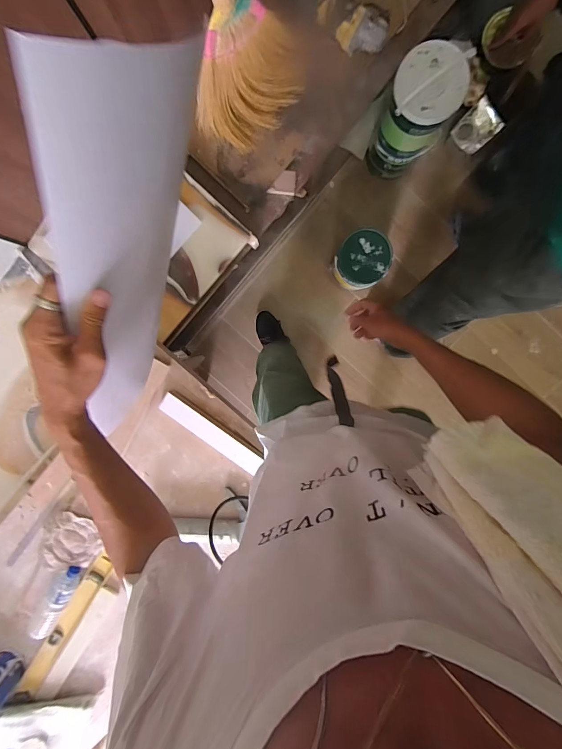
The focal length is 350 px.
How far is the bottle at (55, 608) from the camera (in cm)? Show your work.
Edge pixels: (76, 565), (34, 640)
True span ≈ 22.6 cm
Span in the image = sqrt((76 - 34)^2 + (640 - 565)^2) = 86 px
Depth = focal length * true span / span in the image = 350 * 22.6 / 86 = 92.0 cm
